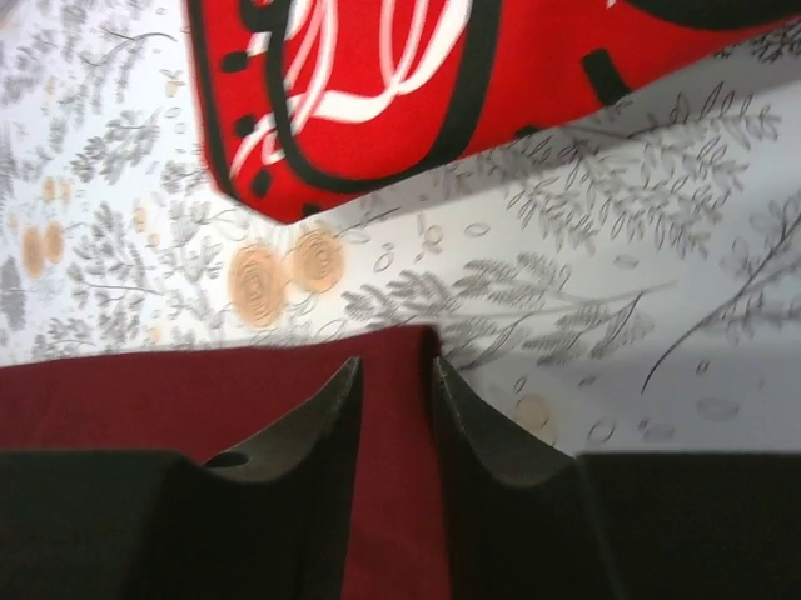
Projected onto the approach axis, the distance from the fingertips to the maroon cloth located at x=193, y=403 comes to 0.05 m.
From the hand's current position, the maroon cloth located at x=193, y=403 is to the left.
